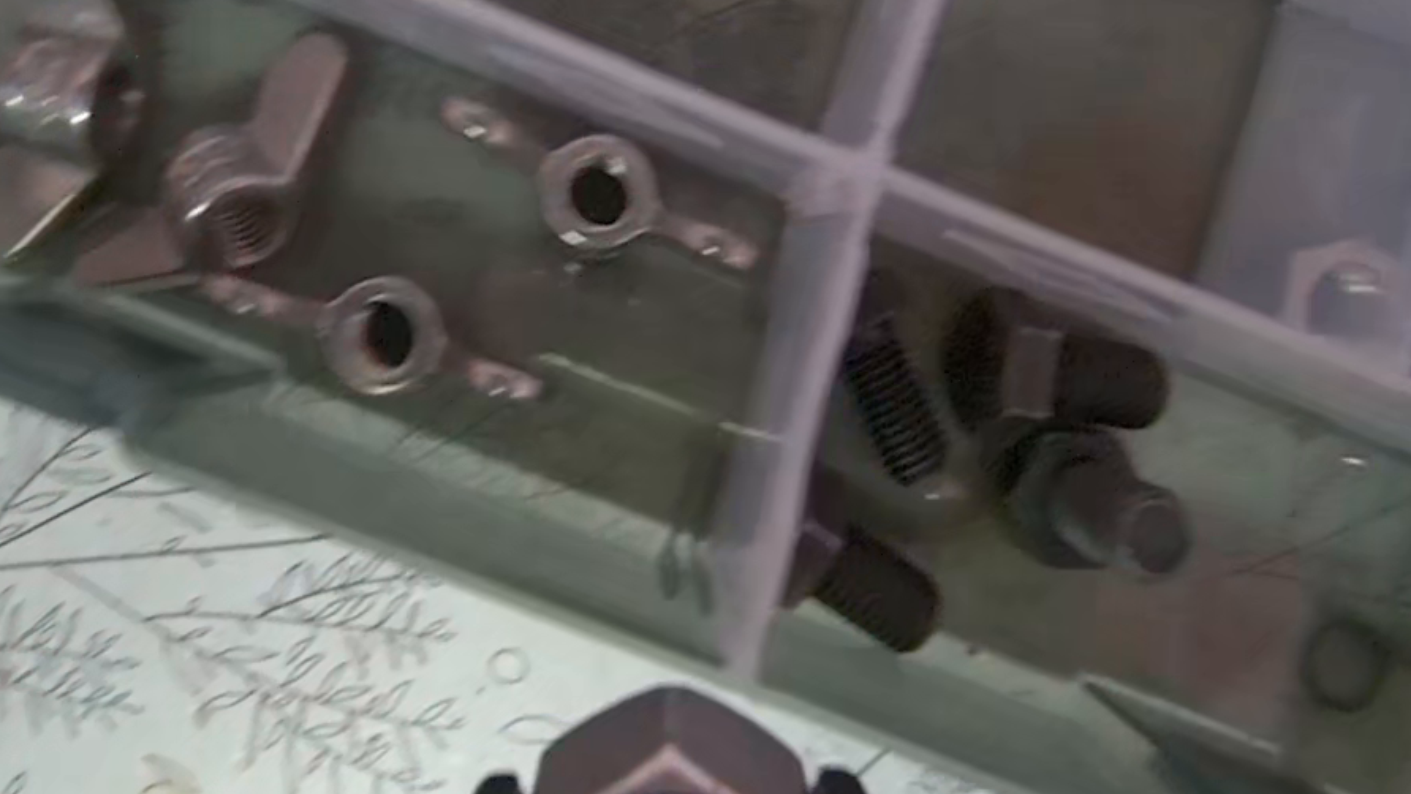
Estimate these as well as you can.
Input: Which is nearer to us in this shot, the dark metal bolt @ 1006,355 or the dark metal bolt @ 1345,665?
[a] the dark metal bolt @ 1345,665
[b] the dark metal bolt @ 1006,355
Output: b
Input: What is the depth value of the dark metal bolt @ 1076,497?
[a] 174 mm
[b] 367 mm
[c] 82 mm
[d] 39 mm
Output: a
